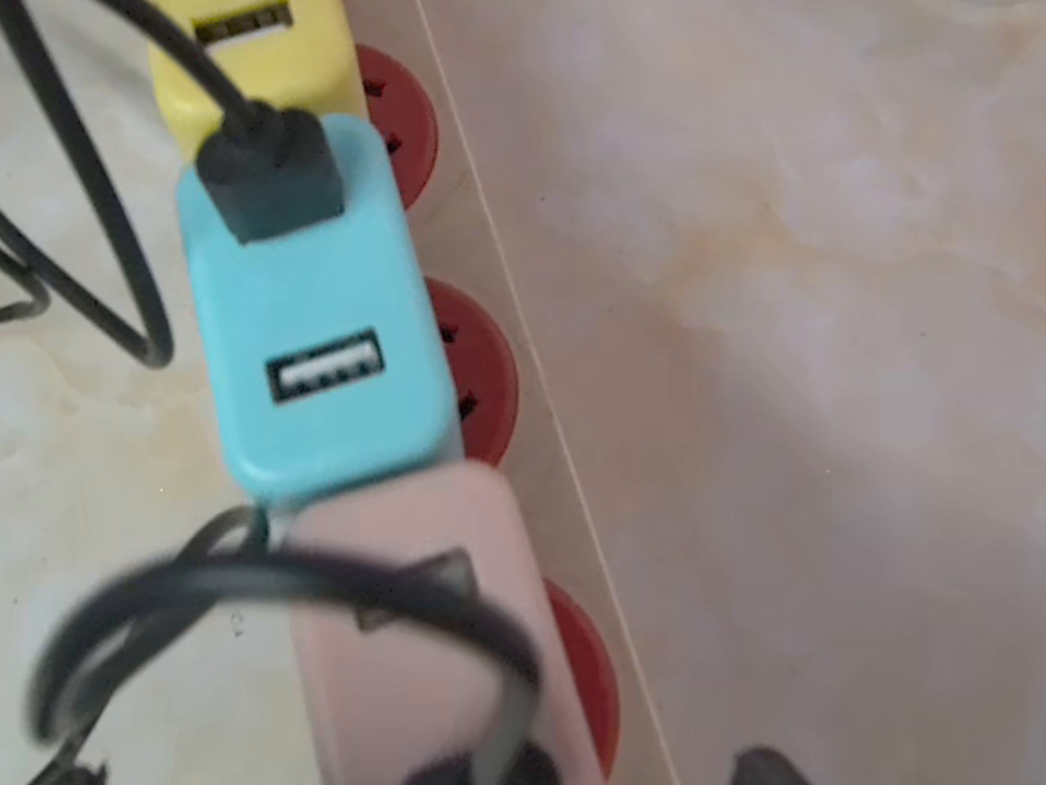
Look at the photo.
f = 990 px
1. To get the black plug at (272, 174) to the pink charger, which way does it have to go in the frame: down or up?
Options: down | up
down
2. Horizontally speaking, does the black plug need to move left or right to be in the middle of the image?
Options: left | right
right
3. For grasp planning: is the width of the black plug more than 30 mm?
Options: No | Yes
No
